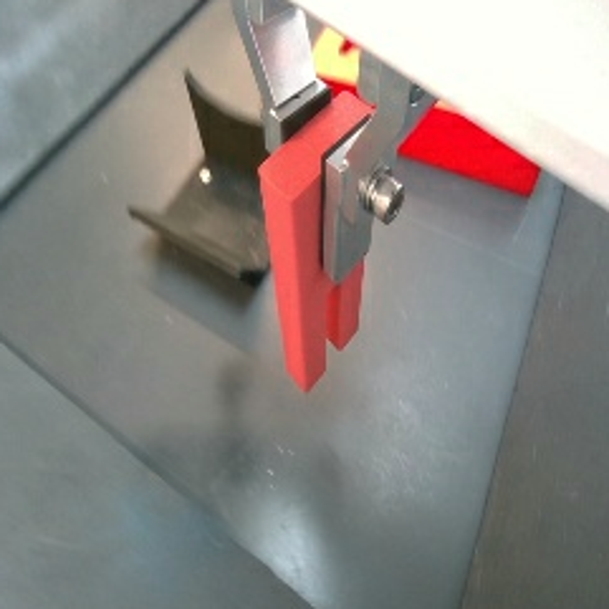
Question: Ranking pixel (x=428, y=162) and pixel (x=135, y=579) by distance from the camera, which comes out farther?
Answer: That's pixel (x=428, y=162).

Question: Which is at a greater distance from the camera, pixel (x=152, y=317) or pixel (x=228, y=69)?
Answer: Pixel (x=228, y=69) is further away.

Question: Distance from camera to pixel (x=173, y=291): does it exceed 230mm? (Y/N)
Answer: Y

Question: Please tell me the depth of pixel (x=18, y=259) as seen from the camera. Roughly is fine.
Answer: Maybe 380mm.

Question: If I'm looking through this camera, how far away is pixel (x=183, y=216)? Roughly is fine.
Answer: It's about 375mm away.

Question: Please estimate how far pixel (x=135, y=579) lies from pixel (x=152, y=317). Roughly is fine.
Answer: They're about 171mm apart.

